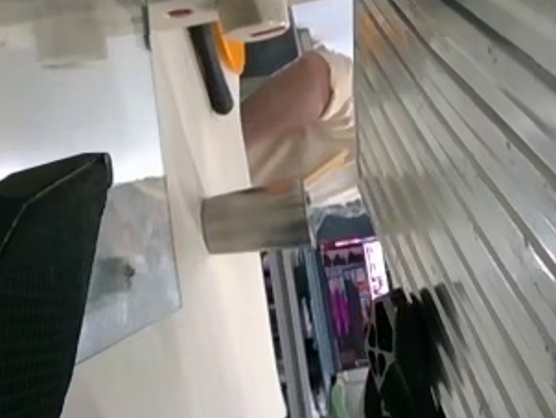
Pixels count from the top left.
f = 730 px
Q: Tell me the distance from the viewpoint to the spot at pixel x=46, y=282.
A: ~0.079 meters.
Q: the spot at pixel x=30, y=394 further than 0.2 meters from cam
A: No.
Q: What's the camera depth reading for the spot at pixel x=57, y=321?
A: ~0.083 meters.
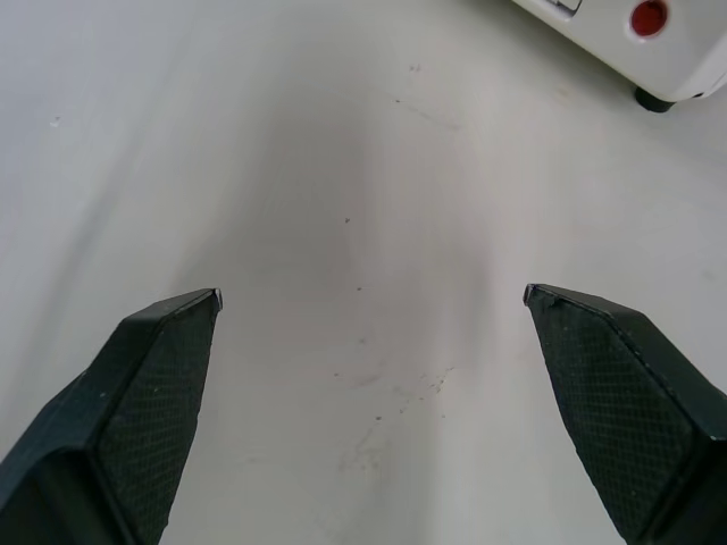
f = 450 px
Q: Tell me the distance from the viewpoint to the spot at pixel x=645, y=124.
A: ~0.171 meters.
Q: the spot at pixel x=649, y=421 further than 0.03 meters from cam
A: Yes.
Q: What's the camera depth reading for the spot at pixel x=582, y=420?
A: ~0.078 meters.
